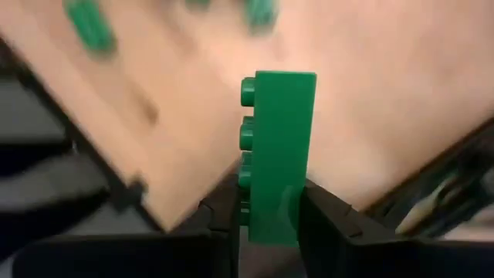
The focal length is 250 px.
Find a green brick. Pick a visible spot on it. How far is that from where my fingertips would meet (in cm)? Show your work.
Where the fingertips would meet: at (272, 183), depth ≈ 10.9 cm
Green brick: at (279, 154), depth ≈ 8.7 cm
Forward = object depth − fingertip depth = 8.7 − 10.9 = -2.2 cm
Right of the fingertips ≈ 0.0 cm
Down from the fingertips ≈ -1.4 cm
Total distance = √(forward² + right² + down²) = √((-2.2)² + 0.0² + (-1.4)²) = 2.6 cm
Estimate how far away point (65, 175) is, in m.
1.008
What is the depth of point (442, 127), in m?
0.295
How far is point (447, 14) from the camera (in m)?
0.281
